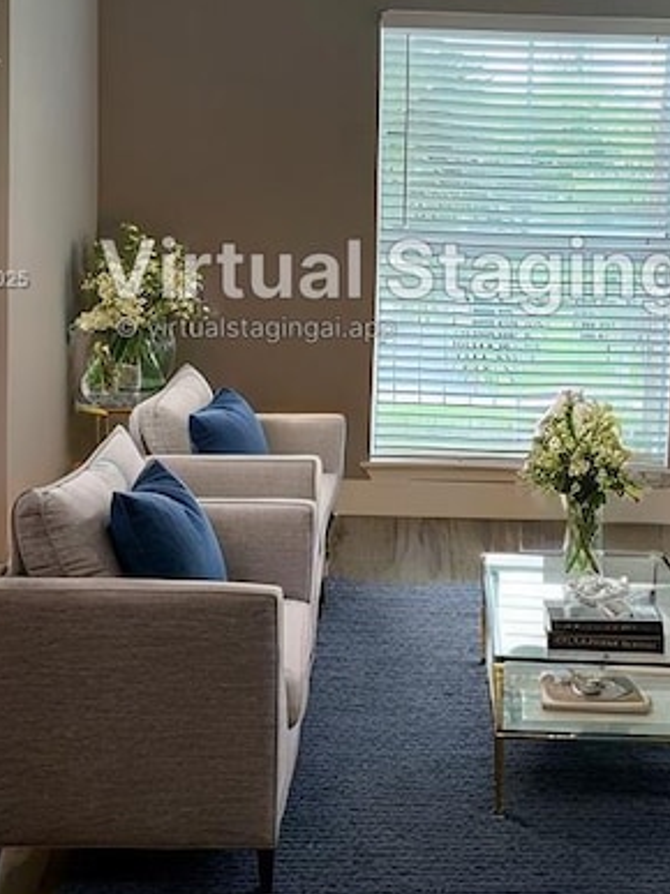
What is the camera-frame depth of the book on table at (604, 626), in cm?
403.5
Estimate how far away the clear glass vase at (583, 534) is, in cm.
455.9
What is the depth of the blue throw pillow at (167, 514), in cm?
349.2
